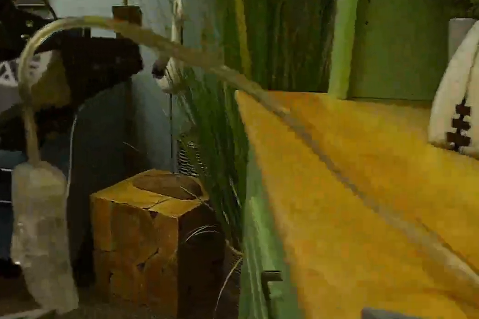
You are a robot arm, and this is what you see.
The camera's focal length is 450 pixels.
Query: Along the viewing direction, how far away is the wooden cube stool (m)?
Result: about 1.410 m
